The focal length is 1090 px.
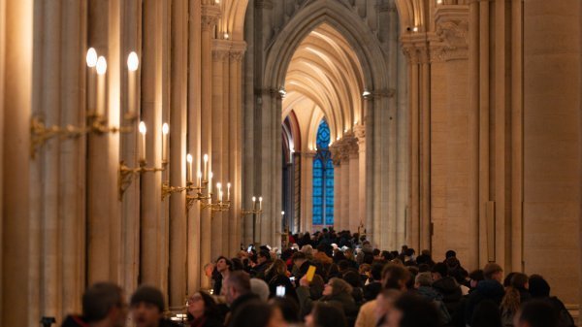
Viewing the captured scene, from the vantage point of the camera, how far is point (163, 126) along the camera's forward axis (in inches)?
645

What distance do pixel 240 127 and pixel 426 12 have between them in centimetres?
765

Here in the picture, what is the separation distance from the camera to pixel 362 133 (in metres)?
55.8

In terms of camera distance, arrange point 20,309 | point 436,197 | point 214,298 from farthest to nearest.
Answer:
1. point 436,197
2. point 214,298
3. point 20,309

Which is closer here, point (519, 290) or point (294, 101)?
point (519, 290)

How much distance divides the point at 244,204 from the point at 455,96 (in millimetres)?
20237

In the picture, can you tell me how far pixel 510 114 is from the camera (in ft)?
62.9

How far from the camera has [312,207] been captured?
77.2 meters

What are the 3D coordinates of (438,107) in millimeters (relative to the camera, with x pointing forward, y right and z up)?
(31625, 4304, 1637)

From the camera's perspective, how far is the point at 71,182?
10758mm

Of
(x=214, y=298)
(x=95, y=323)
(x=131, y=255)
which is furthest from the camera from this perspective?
(x=131, y=255)

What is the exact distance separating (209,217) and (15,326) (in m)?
17.5

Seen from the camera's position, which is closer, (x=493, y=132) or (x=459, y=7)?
(x=493, y=132)

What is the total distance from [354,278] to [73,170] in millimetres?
3616

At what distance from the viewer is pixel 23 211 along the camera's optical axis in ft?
26.7

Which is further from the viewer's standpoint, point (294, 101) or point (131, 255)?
point (294, 101)

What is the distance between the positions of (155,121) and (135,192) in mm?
1552

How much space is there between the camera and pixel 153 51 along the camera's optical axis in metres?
16.3

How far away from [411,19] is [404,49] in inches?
86.6

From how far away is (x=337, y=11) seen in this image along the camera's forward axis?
47.7m

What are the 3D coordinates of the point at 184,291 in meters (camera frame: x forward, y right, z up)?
(20.22, -1.98, -2.38)

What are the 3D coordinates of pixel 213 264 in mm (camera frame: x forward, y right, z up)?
(17969, -1275, -1668)

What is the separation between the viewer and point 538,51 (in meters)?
14.6
